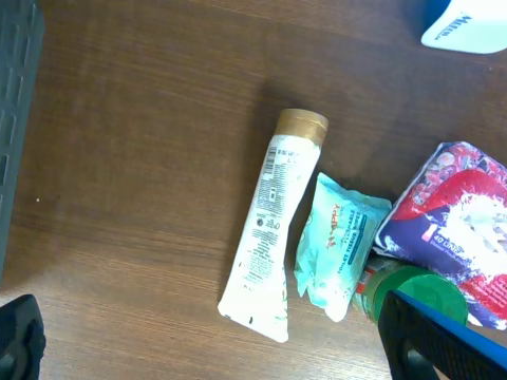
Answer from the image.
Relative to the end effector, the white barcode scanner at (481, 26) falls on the right.
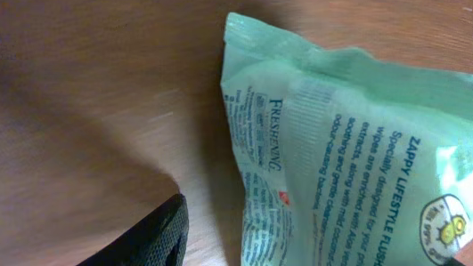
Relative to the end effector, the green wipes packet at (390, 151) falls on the right.
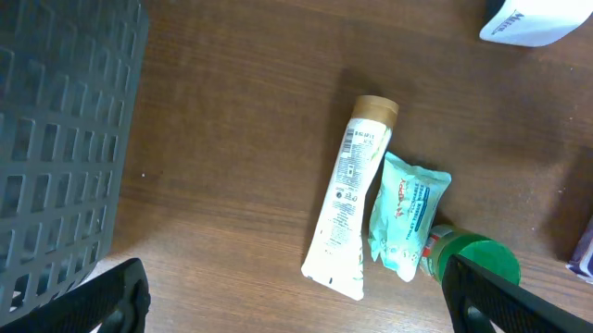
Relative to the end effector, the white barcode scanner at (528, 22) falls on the right.
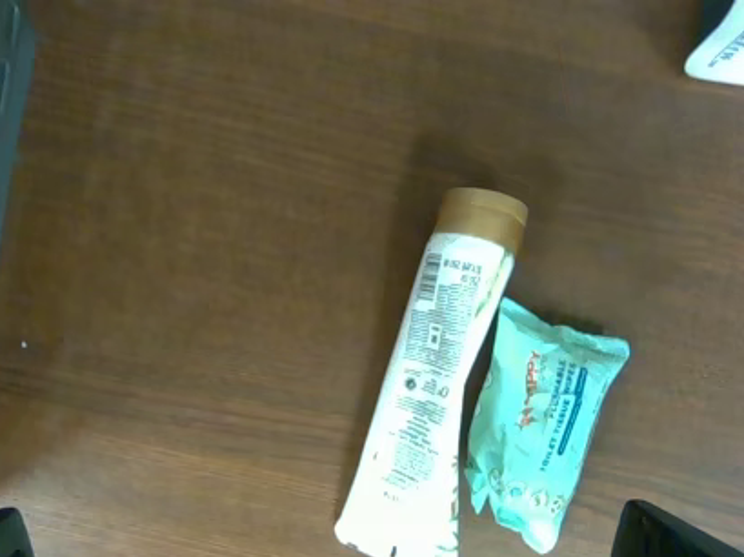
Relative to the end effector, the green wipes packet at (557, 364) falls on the right.
